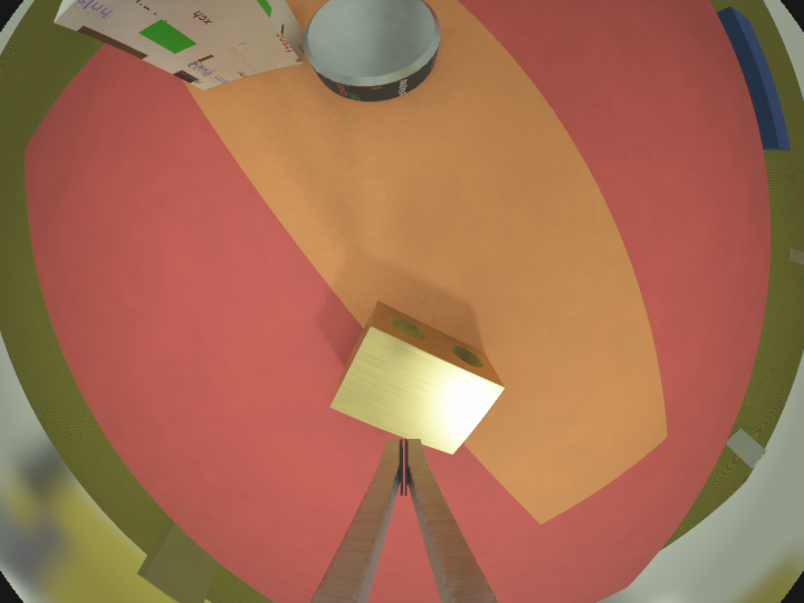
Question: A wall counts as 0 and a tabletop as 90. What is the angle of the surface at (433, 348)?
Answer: 1 deg

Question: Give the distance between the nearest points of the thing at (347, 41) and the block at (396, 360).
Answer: 137 millimeters

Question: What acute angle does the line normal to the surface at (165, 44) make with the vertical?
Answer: 90 deg

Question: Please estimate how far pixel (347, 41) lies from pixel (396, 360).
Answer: 191 millimeters

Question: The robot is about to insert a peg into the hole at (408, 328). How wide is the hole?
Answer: 25 millimeters

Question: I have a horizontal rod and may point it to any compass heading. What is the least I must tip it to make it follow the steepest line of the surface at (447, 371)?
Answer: 0 deg

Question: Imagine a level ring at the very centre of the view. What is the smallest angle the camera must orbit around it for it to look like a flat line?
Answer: 74 deg

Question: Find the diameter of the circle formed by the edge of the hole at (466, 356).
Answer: 25 millimeters

